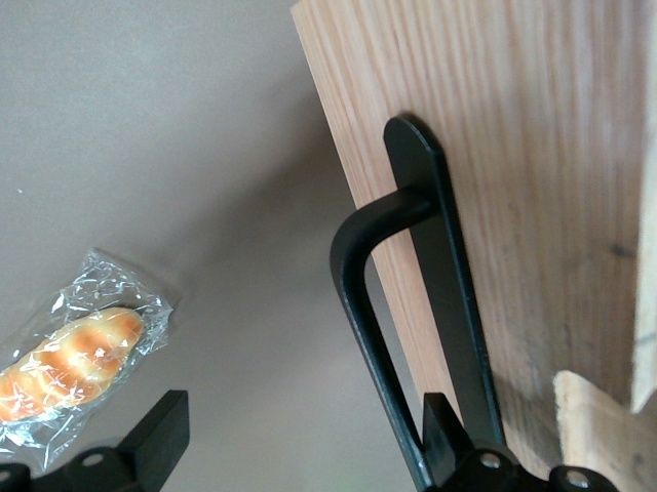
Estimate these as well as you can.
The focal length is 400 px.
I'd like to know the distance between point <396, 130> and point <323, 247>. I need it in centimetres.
26.0 cm
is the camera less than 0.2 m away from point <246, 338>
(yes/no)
no
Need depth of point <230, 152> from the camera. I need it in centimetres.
32.1 cm
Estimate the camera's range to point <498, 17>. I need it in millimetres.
75 mm
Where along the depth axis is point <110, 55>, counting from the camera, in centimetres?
27.5 cm
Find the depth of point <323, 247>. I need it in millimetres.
375 mm
